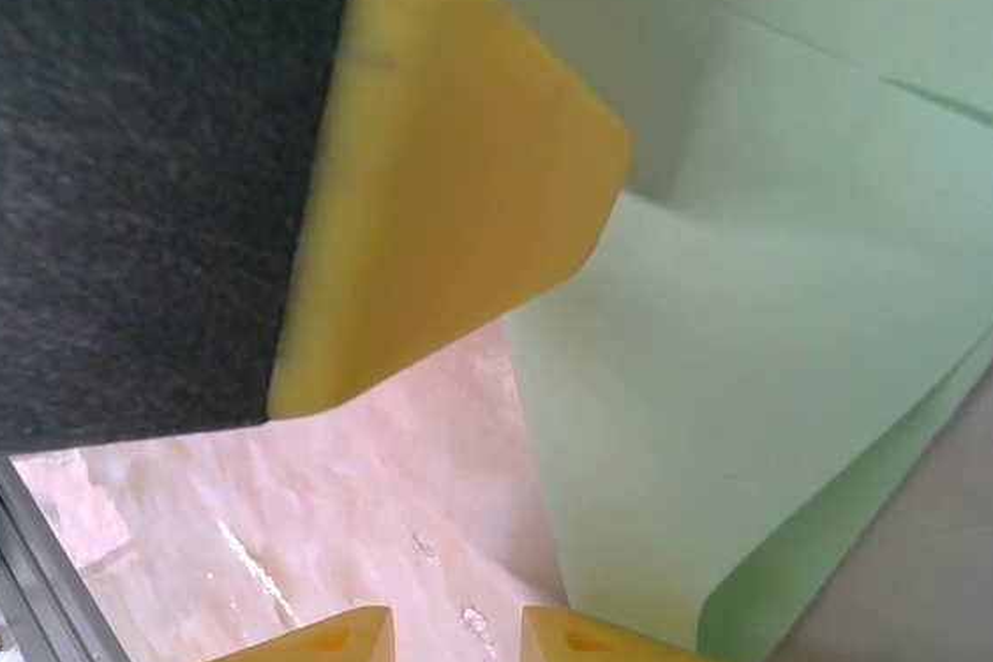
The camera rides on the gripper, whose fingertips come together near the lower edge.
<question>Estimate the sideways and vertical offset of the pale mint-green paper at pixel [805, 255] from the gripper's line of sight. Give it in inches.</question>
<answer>1.5 in to the right and 2.0 in up</answer>
